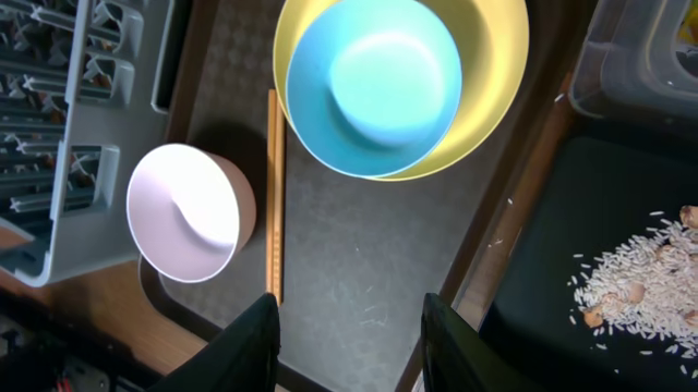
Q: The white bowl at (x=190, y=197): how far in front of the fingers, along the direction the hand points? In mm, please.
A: 242 mm.
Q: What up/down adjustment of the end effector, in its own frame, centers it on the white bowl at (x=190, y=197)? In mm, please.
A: Down by 76 mm.
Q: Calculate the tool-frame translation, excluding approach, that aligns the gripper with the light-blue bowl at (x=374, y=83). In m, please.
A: Right by 0.021 m / up by 0.035 m.
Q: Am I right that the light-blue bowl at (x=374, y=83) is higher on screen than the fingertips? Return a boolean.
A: True.
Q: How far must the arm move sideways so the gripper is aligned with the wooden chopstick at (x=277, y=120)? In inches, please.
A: Left by 2.4 in.
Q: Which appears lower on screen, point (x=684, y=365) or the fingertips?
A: Point (x=684, y=365).
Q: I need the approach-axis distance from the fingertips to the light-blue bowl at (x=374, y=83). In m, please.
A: 0.218 m.
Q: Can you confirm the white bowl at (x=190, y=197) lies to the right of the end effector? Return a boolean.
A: False
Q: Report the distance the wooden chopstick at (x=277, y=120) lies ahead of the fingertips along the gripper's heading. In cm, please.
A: 23.3 cm.
